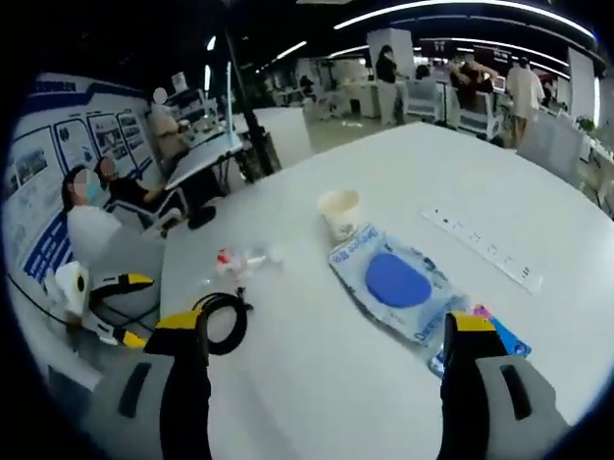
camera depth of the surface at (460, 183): 40 cm
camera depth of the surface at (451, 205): 36 cm
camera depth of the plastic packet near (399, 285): 26 cm
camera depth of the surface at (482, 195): 35 cm
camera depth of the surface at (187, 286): 38 cm
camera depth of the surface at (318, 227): 42 cm
